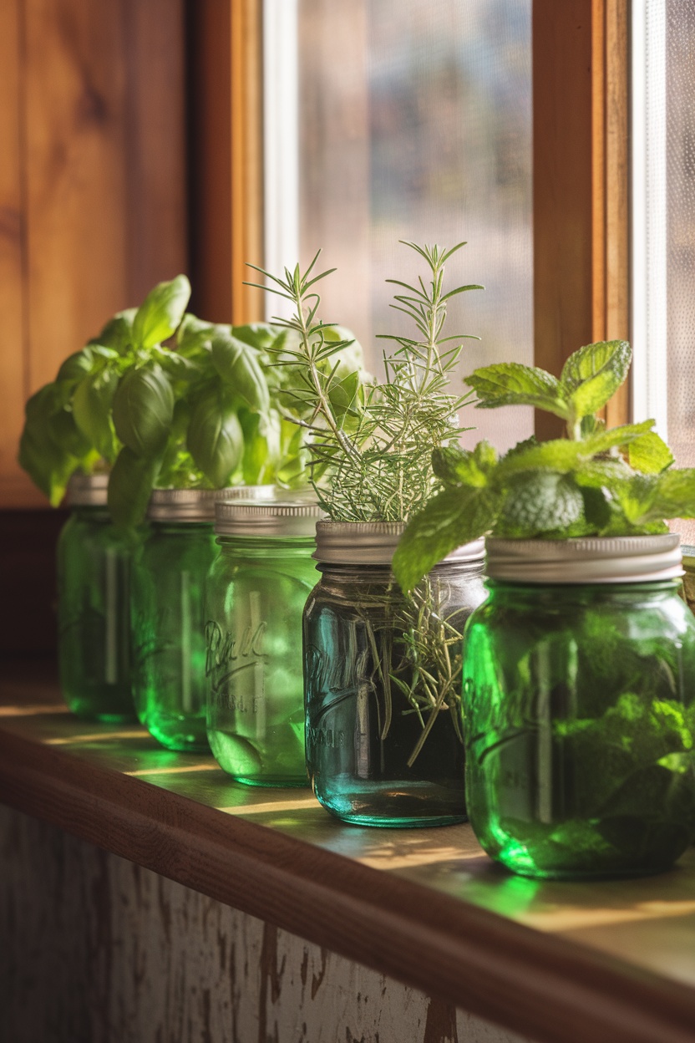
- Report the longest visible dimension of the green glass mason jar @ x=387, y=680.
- It measures roughly 4.8 in.
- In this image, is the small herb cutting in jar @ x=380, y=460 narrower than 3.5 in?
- yes
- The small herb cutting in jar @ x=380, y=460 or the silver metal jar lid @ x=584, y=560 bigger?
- The small herb cutting in jar, I'd say.
